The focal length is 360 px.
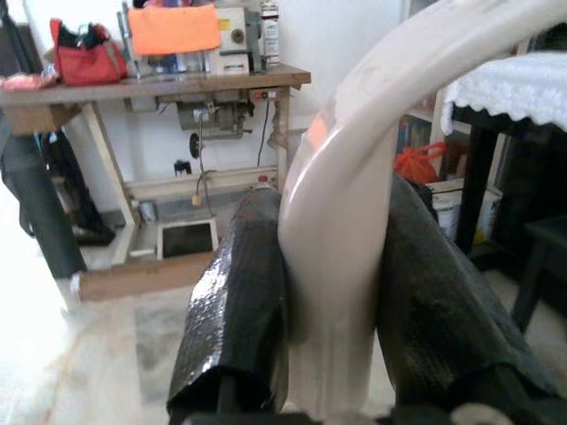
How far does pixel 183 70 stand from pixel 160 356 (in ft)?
3.212

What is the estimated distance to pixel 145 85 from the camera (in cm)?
109.4

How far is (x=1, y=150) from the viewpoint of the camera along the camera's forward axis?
1.123 meters

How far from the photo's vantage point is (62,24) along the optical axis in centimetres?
104.5

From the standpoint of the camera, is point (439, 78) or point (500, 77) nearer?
point (439, 78)

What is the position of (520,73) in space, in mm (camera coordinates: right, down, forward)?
(549, -309, 832)

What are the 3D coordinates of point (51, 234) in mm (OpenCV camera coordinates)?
(-819, 96, 1259)

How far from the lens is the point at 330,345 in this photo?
77 millimetres

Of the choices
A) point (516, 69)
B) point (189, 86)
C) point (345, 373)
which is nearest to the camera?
point (345, 373)

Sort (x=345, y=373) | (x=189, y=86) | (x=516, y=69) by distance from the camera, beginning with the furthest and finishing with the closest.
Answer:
(x=189, y=86) > (x=516, y=69) > (x=345, y=373)

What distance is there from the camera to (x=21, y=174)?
3.820 ft

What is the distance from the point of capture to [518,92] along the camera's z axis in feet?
2.756

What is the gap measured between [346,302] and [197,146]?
3.886 ft

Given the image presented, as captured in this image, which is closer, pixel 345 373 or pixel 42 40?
pixel 345 373

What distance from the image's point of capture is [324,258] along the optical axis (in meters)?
0.065

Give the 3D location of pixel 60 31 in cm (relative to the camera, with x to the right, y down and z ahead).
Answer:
(-64.5, -50.7, 103.5)

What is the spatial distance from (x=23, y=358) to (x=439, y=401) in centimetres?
129.4

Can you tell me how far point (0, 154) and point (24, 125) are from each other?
0.561 ft

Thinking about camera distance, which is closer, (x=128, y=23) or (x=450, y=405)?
(x=450, y=405)

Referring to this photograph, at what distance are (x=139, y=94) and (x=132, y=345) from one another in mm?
759

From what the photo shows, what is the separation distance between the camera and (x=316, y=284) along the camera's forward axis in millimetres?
68

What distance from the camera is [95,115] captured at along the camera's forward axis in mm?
1247

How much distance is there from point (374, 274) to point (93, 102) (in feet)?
4.600
